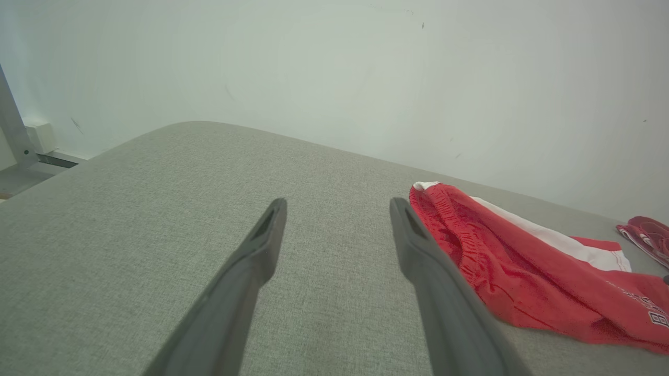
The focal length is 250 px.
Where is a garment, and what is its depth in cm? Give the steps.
Pixel: (540, 288)
Opposite edges: (516, 325), (551, 246)
Span in the image = √((551 - 516)² + (325 - 246)²) = 86 px
Actual span ≈ 8.3 cm
Depth = focal length · actual span / span in the image = 250 · 8.3 / 86 = 24.1 cm
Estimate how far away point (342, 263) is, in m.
0.236
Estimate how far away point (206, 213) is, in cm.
25.4
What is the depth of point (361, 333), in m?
0.191
